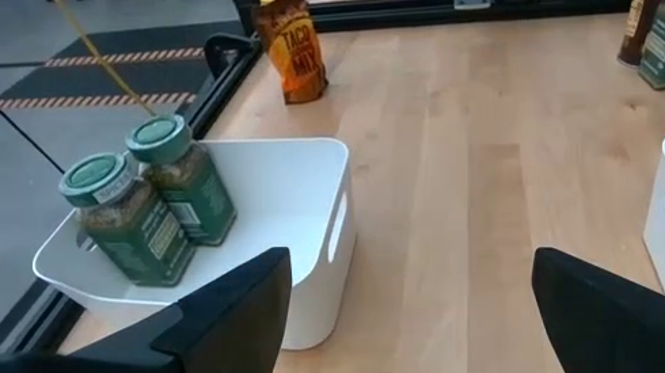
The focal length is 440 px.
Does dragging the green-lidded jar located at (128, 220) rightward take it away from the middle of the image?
no
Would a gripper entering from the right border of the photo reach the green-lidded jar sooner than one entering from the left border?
no
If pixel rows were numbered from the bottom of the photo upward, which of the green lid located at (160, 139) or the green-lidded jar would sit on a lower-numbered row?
the green-lidded jar
